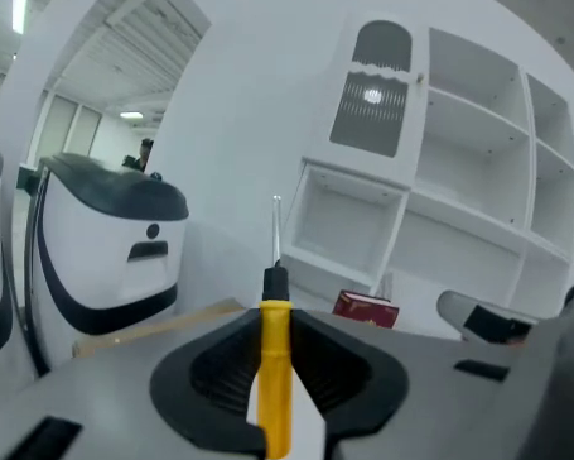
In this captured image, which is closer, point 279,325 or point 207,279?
point 279,325

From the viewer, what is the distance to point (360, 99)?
466 mm

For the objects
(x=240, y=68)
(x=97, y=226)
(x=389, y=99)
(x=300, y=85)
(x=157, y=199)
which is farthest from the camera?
(x=240, y=68)

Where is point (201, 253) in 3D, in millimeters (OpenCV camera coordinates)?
(-456, 130, 959)

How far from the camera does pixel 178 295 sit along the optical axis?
1.014 meters

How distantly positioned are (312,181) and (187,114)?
40.64 inches

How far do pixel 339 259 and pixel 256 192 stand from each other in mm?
469

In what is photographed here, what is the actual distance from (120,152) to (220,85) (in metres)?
6.300

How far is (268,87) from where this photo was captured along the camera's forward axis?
839 millimetres

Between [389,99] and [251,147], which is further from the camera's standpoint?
[251,147]

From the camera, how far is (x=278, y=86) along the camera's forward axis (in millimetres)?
822

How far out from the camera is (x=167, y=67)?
1992 mm

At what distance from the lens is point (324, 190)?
75.0 cm

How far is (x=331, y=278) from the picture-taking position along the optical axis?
745mm

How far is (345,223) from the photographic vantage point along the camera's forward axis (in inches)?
28.86

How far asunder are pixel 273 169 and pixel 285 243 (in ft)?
1.361

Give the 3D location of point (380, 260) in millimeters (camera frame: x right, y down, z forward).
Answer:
(254, 86, 494)

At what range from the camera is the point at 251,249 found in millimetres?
866

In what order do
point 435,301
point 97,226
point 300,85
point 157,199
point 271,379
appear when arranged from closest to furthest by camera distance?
point 271,379 < point 97,226 < point 157,199 < point 435,301 < point 300,85

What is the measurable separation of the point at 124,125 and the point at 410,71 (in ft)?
24.851

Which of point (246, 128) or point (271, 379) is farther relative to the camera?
point (246, 128)

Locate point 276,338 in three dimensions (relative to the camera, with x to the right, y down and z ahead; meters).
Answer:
(-0.005, 0.064, 0.106)

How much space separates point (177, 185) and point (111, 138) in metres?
6.232
